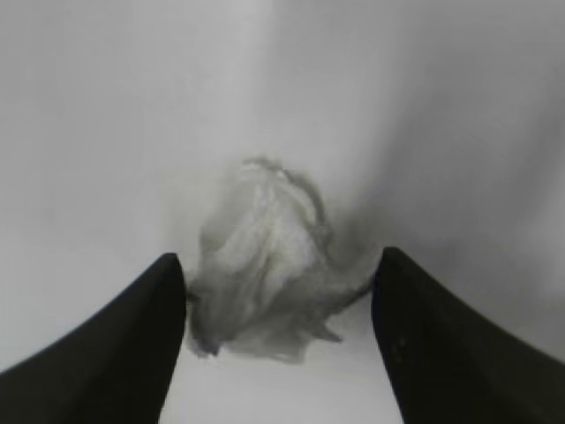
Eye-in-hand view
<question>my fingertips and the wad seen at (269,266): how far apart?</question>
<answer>0.006 m.</answer>
